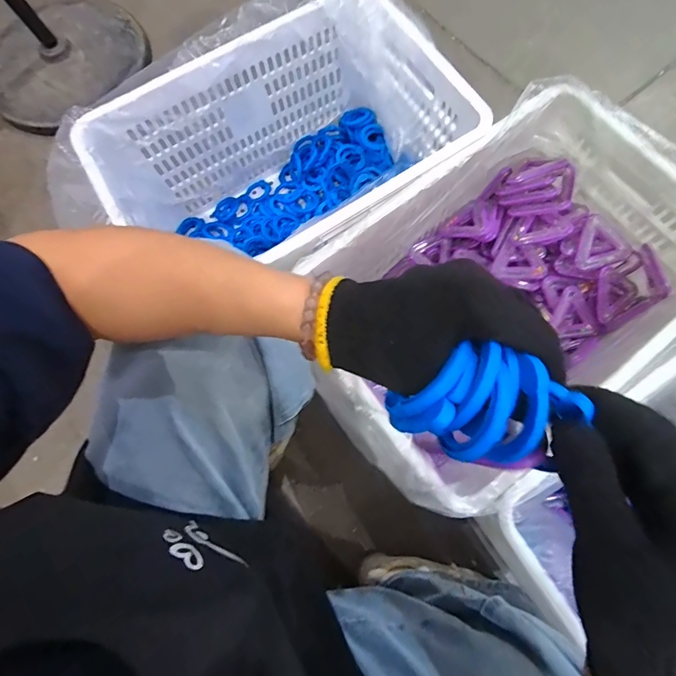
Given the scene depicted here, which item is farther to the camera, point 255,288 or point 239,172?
point 239,172

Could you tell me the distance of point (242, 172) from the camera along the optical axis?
0.852m

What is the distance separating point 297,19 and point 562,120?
45.5cm

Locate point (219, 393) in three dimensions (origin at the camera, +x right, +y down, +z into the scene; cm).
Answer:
(-10.2, 4.8, 35.4)

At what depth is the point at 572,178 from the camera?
2.138 ft

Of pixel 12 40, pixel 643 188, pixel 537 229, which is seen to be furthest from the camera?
pixel 12 40

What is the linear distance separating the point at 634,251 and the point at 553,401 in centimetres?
60.5

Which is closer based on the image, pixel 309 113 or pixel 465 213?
pixel 465 213

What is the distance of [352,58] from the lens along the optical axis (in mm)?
664

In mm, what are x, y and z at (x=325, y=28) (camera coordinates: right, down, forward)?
(-21, -535, 670)

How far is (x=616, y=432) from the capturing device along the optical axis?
188mm

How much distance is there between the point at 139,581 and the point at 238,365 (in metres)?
0.163

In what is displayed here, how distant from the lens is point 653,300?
586 millimetres

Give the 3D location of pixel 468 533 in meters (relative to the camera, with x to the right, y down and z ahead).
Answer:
(0.235, 0.348, 0.708)

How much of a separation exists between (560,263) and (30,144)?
121.9 centimetres

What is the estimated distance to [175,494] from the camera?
0.399m

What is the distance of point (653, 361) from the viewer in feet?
1.513

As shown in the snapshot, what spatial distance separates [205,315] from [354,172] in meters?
0.673

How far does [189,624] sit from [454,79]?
69.8 centimetres

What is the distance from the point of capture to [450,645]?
1.171ft

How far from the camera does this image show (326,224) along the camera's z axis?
53.3 cm

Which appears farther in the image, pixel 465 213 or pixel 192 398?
pixel 465 213

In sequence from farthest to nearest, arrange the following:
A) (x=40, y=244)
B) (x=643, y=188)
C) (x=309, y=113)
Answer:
(x=309, y=113) → (x=643, y=188) → (x=40, y=244)
